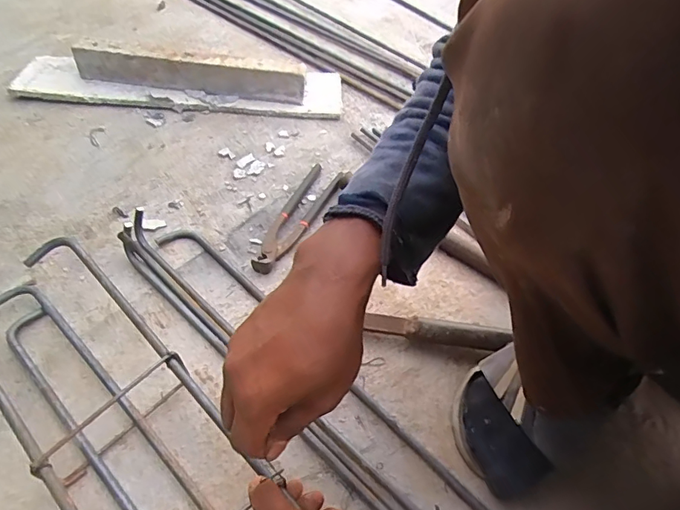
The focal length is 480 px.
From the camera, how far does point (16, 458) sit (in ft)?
1.454

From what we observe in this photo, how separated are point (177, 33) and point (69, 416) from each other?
0.835 meters

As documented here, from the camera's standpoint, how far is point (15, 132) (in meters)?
0.795

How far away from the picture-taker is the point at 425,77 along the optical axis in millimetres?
377

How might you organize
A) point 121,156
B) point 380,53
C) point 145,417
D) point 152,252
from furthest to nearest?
point 380,53 → point 121,156 → point 152,252 → point 145,417

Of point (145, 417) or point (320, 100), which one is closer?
point (145, 417)

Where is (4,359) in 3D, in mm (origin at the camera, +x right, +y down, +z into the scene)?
(-358, 112, 511)

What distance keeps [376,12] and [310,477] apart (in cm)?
106.3

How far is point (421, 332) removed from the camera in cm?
54.6

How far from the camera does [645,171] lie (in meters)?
0.131

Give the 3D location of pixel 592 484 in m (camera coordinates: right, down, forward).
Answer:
(0.259, 0.236, 0.476)

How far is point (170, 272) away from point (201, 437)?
0.709 feet

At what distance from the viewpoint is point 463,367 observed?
539mm

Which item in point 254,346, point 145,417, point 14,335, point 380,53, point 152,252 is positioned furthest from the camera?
point 380,53

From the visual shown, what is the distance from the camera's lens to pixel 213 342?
539 millimetres

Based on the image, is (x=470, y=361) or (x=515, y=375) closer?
(x=515, y=375)

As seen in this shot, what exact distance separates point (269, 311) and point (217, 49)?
844mm

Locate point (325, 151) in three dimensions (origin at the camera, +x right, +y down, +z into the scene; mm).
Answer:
(-24, -169, 803)

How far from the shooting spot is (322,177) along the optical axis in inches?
29.36

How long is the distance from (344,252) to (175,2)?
111.6 cm

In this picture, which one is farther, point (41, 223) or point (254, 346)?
point (41, 223)

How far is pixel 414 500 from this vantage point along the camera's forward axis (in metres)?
0.443

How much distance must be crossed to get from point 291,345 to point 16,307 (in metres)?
0.420
